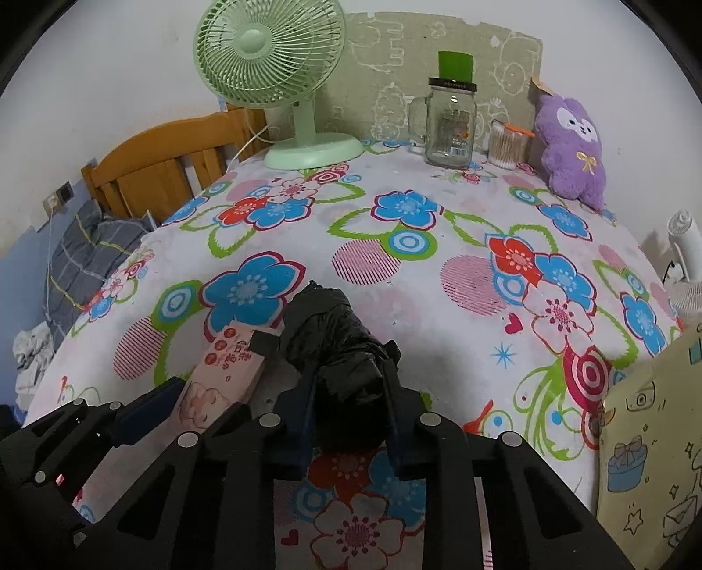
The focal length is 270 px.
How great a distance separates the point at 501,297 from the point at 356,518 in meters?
0.172

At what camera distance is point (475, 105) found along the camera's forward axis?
0.282 metres

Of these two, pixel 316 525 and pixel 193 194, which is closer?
pixel 316 525

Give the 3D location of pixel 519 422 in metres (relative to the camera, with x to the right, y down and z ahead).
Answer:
(0.094, 0.067, 0.116)

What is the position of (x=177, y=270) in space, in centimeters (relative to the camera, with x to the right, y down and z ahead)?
(-16.7, -2.9, 22.4)

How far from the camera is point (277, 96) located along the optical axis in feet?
0.906

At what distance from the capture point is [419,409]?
0.085 metres

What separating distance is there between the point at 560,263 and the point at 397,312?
18.1 centimetres

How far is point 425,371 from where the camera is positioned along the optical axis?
5.72 inches

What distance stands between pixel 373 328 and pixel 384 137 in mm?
463

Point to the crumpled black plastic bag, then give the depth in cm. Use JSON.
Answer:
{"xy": [338, 350], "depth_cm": 12.5}

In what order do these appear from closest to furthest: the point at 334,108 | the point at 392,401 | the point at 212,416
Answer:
the point at 392,401 < the point at 212,416 < the point at 334,108

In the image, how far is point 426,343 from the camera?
158 mm

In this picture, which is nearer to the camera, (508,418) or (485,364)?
(508,418)

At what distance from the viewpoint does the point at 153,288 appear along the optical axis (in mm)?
211

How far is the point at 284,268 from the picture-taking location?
0.214 metres

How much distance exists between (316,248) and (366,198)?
102 mm

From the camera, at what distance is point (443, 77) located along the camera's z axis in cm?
26.6
